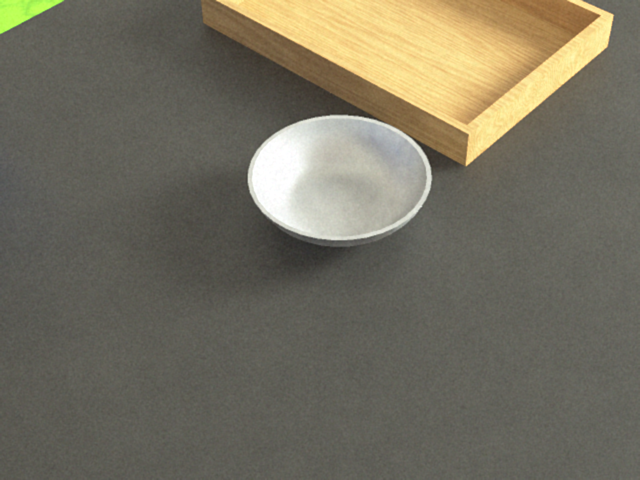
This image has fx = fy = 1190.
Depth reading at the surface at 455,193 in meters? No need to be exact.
The distance between the camera and the surface at 455,193 comes out to 0.80 m.

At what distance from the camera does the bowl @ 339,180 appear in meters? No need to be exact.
The photo places the bowl @ 339,180 at a depth of 0.80 m.

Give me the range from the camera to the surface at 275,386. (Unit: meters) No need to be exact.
The surface at 275,386 is at a depth of 0.69 m.

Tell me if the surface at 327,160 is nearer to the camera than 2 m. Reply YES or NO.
YES.

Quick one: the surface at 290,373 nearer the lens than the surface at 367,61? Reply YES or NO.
YES.

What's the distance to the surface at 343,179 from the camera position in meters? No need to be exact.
In this image, the depth of the surface at 343,179 is roughly 0.80 m.

